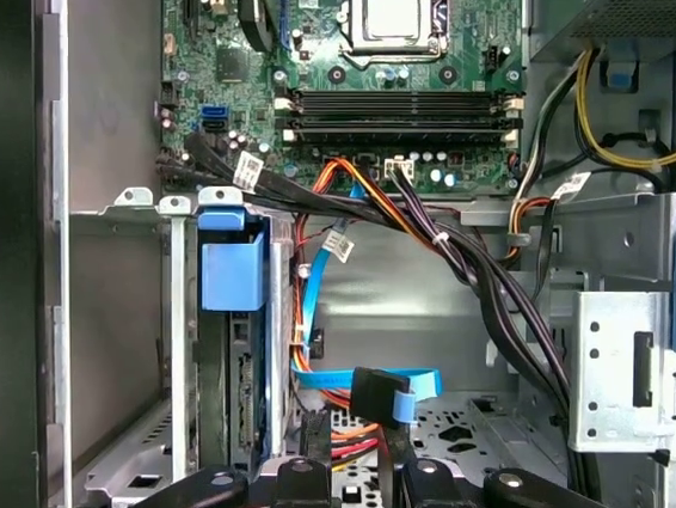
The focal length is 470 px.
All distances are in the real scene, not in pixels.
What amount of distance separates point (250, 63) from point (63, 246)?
198mm

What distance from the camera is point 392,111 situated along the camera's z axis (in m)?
0.312

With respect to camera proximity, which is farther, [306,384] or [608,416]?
[306,384]

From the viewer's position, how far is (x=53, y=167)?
172 millimetres

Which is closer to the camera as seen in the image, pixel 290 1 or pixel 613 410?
pixel 613 410

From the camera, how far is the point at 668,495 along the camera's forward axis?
0.182 m

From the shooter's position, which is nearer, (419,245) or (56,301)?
(56,301)

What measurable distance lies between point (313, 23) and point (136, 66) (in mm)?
120

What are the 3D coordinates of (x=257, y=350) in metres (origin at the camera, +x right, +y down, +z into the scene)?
(-0.034, 0.040, 0.197)

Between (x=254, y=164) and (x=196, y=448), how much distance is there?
13.9 cm

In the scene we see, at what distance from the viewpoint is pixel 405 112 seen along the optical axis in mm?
312

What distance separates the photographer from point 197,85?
12.57 inches

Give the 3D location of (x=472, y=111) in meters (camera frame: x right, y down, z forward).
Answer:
(0.089, -0.094, 0.312)

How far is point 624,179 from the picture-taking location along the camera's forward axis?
324 millimetres

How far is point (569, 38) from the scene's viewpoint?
0.292 m

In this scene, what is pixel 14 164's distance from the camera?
16.5cm

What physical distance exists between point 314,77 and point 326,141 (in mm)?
47

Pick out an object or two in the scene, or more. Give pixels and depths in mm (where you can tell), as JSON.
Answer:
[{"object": "disk", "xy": [235, 270], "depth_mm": 183}, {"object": "blue data cable", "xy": [405, 381]}]
